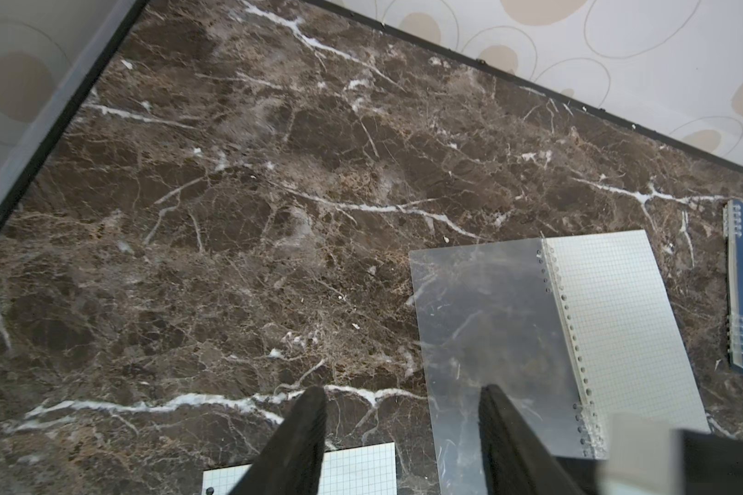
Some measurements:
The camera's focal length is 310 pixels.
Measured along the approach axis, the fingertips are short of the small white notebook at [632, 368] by 17 cm.
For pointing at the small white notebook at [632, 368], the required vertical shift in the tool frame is down.
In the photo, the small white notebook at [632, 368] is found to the right of the gripper.
